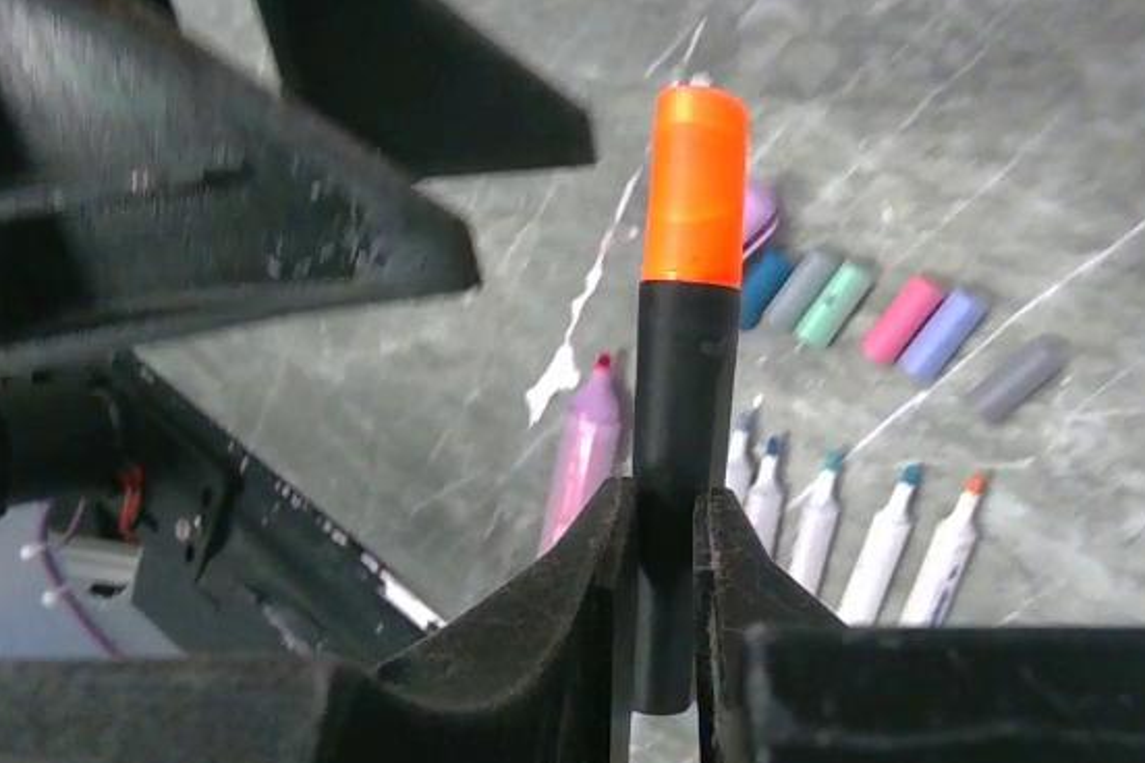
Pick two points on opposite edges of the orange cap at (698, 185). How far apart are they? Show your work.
Real size ≈ 1.6 cm
Endpoints: (653, 182), (746, 189)
Apparent size = √((746 − 653)² + (189 − 182)²) = 93 px
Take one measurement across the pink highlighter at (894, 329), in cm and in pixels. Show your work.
Real size ≈ 3.2 cm
Endpoints: (870, 360), (932, 284)
Apparent size = √((932 − 870)² + (360 − 284)²) = 98 px
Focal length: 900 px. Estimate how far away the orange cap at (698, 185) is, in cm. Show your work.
Depth = focal length × real size ÷ apparent size = 900 × 1.6 ÷ 93 = 15.5 cm
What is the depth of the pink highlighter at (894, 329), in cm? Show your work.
Depth = focal length × real size ÷ apparent size = 900 × 3.2 ÷ 98 = 29.4 cm
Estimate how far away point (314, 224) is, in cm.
13.7
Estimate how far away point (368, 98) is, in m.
0.22
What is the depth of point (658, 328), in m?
0.15
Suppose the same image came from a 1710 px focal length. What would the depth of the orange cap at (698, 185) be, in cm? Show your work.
Depth = focal length × real size ÷ apparent size = 1710 × 1.6 ÷ 93 = 29.4 cm
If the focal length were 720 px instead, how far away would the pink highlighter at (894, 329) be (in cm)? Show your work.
Depth = focal length × real size ÷ apparent size = 720 × 3.2 ÷ 98 = 23.5 cm
